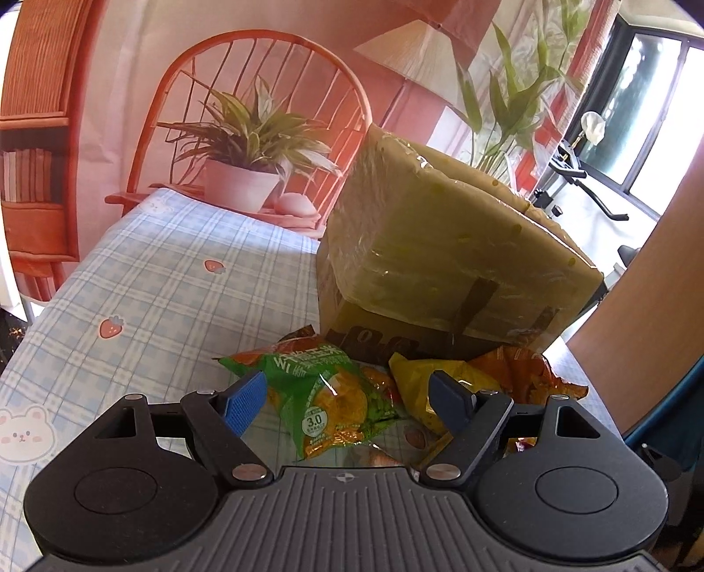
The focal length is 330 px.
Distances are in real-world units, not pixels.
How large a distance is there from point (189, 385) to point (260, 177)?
40.8 centimetres

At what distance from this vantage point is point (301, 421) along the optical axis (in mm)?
205

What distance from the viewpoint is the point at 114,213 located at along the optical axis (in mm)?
481

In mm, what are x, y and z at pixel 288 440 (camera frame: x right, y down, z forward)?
(-46, 116, 246)

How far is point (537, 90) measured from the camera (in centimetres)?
54.9

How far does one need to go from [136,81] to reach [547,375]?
671mm

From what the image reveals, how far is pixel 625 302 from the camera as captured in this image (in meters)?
0.554

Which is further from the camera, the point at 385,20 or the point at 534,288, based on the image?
the point at 385,20

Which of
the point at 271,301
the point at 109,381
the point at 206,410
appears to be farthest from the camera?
the point at 271,301

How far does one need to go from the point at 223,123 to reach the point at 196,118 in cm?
4.8

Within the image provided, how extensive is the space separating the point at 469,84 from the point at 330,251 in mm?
479

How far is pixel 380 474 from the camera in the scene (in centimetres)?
6.0

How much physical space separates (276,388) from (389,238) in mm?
145

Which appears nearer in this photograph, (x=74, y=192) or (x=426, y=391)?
(x=426, y=391)

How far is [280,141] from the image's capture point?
0.513 metres

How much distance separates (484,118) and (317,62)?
1.221ft

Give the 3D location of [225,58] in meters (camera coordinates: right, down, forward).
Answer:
(-0.183, -0.364, 0.382)

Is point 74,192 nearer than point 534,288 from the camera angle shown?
No

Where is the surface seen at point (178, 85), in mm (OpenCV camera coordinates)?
(-259, -329, 385)

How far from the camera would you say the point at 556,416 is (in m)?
0.075

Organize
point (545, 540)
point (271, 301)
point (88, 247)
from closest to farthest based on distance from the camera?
point (545, 540), point (271, 301), point (88, 247)

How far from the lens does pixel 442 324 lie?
1.040 ft

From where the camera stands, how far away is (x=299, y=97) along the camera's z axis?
0.466 meters
